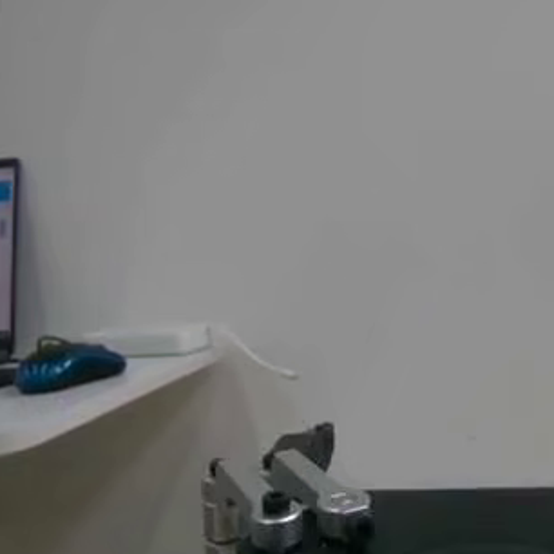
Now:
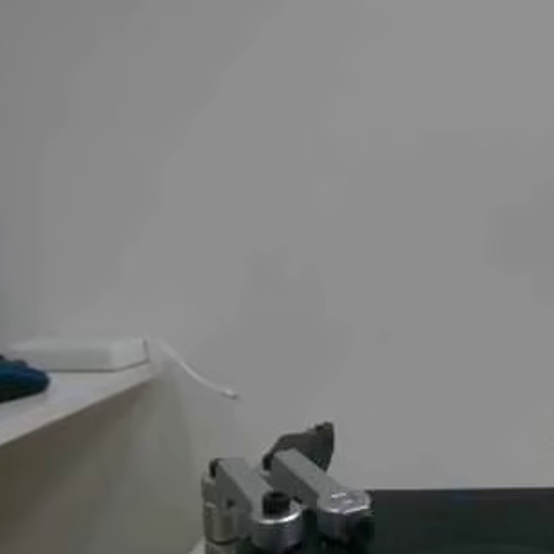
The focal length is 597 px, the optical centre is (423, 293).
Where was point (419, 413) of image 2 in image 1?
[469, 389]
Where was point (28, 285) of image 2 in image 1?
[97, 277]
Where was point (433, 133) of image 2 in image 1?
[475, 117]
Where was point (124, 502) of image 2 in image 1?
[192, 479]
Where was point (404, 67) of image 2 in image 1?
[445, 54]
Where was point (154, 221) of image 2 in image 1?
[212, 213]
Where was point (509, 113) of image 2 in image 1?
[549, 94]
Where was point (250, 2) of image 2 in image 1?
out of view
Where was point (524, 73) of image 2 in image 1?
out of view
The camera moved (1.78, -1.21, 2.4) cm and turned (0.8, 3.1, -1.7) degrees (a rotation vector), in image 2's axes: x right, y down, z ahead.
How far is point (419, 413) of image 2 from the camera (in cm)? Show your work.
Match in image 1: (469, 389)
Lens distortion: small
Without the rotation = (469, 389) rotated by (-0.8, -3.1, 1.7) degrees = (434, 398)
Shift in x = 434 − 419 = 15 px
Pixels from centre = 434 − 423 = 11 px
Depth = (focal length × move right − pixels from centre × move ahead) / shift = (597 × 1.78 − 11 × 2.4) / 15 = (1062.66 − 26.4) / 15 = 1036.26 / 15 = 69.1 cm
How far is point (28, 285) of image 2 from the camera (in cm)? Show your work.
Match in image 1: (97, 277)
Lens distortion: too large to triangulate
Estimated depth ≈ 68.8 cm
